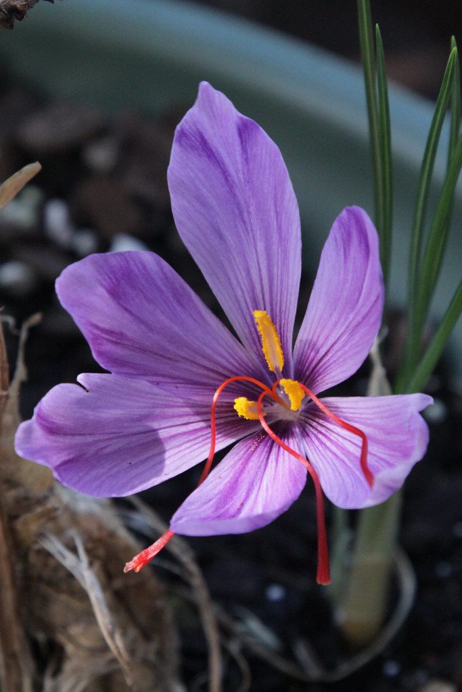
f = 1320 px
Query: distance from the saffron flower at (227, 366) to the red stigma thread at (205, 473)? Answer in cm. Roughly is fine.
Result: 2 centimeters.
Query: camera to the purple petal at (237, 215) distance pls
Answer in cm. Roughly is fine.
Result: 15 centimeters.
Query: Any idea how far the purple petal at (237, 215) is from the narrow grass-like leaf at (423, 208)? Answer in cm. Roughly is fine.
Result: 3 centimeters.
